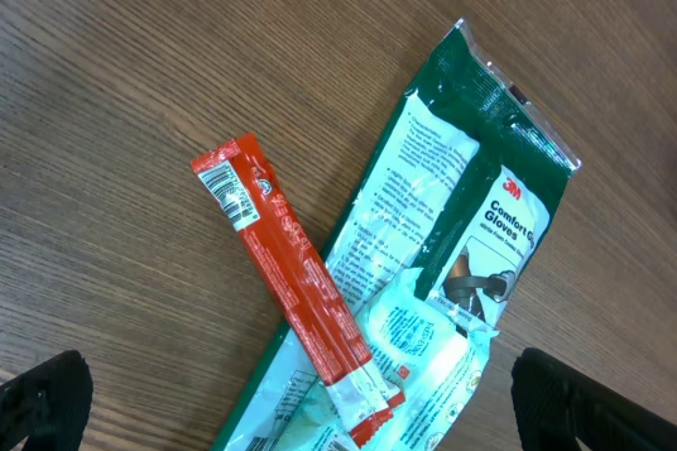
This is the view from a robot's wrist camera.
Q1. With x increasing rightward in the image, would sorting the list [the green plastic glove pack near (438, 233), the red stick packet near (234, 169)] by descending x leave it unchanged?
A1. yes

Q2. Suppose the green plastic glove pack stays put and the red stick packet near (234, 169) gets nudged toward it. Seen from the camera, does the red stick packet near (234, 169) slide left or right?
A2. right

